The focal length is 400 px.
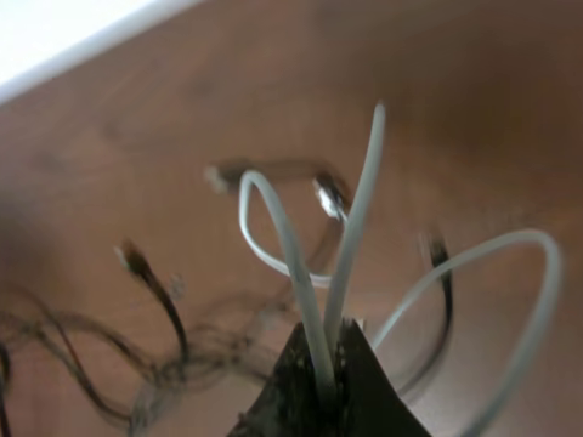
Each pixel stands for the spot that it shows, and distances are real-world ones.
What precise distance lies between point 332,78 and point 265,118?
0.067 m

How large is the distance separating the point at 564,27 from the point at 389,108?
136 mm

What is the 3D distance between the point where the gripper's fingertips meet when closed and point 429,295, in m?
0.207

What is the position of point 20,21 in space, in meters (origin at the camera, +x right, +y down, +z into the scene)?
(-0.258, -0.189, 0.393)

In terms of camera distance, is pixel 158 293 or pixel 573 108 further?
pixel 158 293

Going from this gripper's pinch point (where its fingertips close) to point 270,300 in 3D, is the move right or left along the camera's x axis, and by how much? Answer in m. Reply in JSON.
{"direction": "left", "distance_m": 0.023}

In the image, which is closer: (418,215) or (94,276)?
(418,215)

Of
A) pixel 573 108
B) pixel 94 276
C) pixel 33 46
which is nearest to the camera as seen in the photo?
pixel 573 108

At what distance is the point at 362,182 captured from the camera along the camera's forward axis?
0.998 ft

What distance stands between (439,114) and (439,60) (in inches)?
1.76

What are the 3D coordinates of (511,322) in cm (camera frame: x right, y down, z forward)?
(15.0, 7.1, 25.7)

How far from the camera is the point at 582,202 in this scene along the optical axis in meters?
0.250

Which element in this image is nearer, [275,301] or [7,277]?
[275,301]

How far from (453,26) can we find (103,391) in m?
0.432

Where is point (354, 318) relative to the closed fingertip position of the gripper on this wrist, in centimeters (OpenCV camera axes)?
(4.1, 4.1, 20.1)

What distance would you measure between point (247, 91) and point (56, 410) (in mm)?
346

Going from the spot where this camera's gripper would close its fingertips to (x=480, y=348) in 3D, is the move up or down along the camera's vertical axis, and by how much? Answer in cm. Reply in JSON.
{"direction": "down", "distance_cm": 5.6}

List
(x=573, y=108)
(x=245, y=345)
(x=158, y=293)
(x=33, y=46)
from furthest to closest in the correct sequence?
(x=33, y=46)
(x=158, y=293)
(x=245, y=345)
(x=573, y=108)

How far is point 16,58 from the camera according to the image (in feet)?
1.435

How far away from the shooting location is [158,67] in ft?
1.298

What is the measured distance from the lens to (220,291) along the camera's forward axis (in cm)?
33.9

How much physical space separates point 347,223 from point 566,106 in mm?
176

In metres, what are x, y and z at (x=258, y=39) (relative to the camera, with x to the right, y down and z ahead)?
(-0.030, -0.163, 0.359)

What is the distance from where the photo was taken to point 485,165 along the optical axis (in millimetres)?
276

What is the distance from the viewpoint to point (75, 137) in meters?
0.421

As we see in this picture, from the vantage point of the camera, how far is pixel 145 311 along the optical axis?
364 millimetres

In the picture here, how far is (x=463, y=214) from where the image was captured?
277mm
